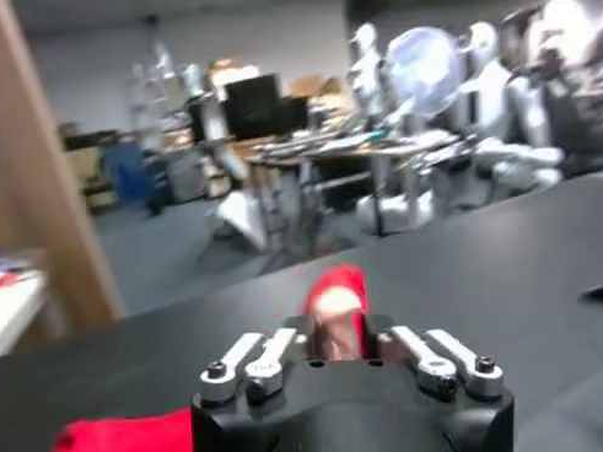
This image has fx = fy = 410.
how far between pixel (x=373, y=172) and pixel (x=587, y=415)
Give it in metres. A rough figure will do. They're about 2.28 m apart.
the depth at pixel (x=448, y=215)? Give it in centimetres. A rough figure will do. Its depth is about 320 cm.
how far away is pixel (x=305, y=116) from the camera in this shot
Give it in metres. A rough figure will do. Somewhere near 4.02 m.
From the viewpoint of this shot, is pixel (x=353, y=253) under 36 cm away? nope
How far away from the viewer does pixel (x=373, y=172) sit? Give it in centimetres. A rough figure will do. Roughly 249 cm.
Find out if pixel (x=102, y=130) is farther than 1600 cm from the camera nope
